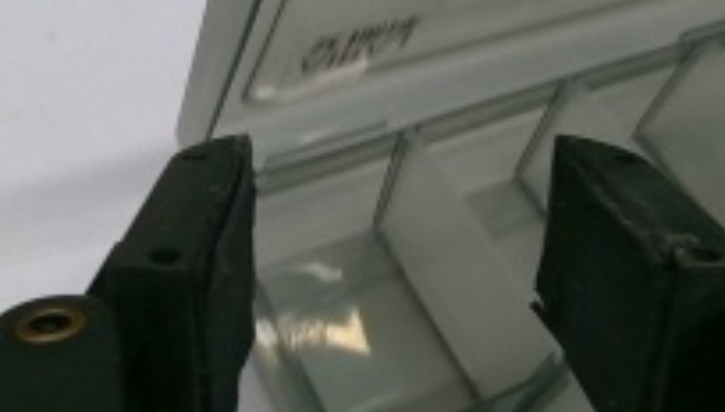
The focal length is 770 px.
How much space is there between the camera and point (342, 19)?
15.6 cm

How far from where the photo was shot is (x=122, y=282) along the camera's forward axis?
0.077 metres

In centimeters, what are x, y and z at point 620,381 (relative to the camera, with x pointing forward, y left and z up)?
(8.8, -2.9, -2.0)

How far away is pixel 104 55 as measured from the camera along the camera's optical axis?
0.236 m

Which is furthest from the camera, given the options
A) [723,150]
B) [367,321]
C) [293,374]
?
[723,150]

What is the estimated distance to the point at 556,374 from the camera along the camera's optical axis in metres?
0.152

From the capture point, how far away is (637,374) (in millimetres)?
84

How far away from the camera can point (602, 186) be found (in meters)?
0.094

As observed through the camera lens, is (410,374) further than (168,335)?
Yes

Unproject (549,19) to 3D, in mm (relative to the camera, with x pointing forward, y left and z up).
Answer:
(203, -49, 49)

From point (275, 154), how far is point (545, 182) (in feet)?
0.296

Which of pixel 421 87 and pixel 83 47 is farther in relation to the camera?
pixel 83 47

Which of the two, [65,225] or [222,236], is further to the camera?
[65,225]

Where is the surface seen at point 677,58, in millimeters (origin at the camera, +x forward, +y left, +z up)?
(221, -90, 42)

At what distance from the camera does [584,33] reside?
21.0 centimetres

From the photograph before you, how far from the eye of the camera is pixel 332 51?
0.164 meters

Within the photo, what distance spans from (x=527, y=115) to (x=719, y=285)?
0.127 metres

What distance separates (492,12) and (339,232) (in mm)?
70

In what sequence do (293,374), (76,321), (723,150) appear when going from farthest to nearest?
1. (723,150)
2. (293,374)
3. (76,321)

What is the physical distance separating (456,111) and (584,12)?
5.3cm

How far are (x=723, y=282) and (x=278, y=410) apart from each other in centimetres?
12.2

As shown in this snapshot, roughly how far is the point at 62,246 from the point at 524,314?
0.117 meters

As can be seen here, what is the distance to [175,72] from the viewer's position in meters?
0.236
